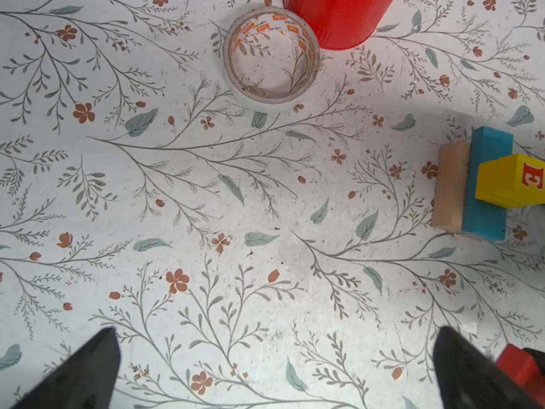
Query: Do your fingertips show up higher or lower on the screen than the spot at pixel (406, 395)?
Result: higher
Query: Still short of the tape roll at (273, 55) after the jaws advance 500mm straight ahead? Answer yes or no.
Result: no
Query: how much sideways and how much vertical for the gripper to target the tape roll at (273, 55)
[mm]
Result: 3mm to the right; 37mm up
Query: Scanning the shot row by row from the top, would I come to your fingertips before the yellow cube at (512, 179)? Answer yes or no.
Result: no
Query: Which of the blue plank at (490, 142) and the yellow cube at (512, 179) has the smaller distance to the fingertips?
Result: the yellow cube
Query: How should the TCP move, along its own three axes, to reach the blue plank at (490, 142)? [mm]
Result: 193mm to the right; 21mm down; 194mm forward
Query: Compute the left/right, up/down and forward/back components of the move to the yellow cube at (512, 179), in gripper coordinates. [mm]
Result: 178mm to the right; 26mm down; 142mm forward
